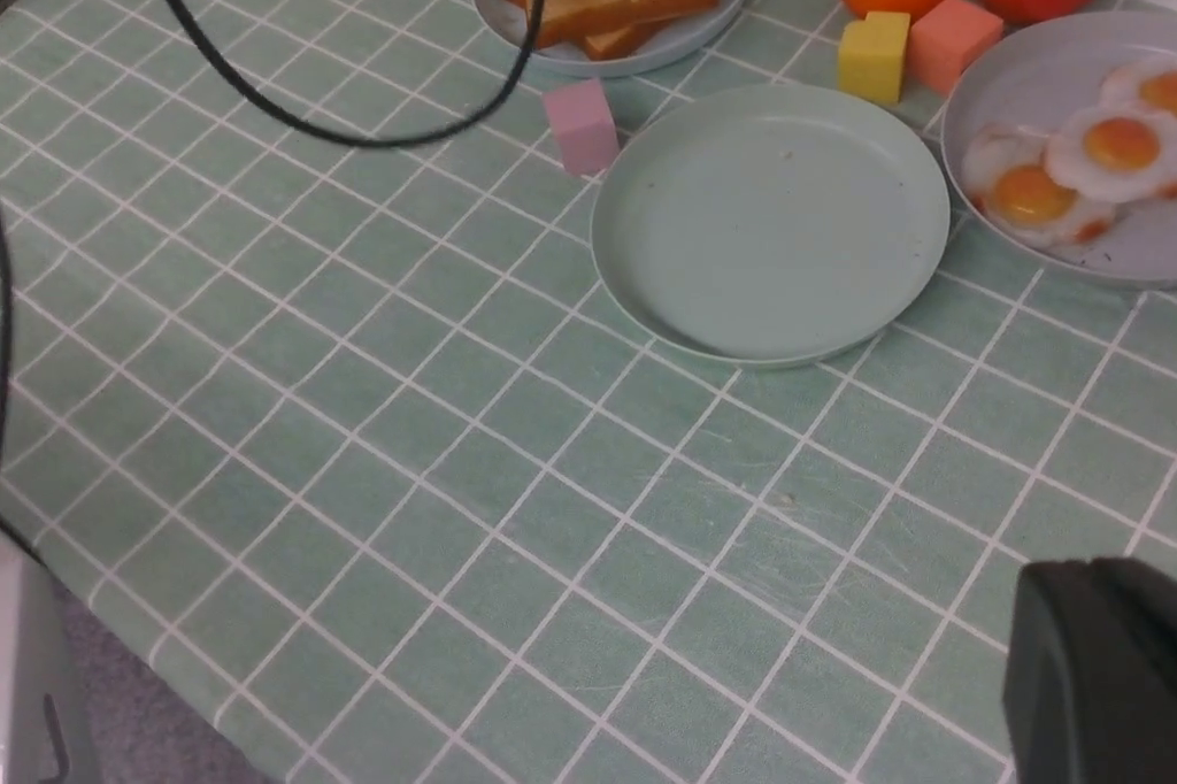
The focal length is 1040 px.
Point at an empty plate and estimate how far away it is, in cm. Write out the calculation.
Position in the image: (769, 221)
Edge pixels: (597, 191), (943, 252)
Size in the image = √((943 - 597)² + (252 - 191)²) = 351 px
Actual size ≈ 18.7 cm
Depth = focal length × actual size / size in the image = 1040 × 18.7 / 351 = 55.4 cm
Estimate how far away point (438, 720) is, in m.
0.45
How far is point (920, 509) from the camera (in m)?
0.47
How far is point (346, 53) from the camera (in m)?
0.69
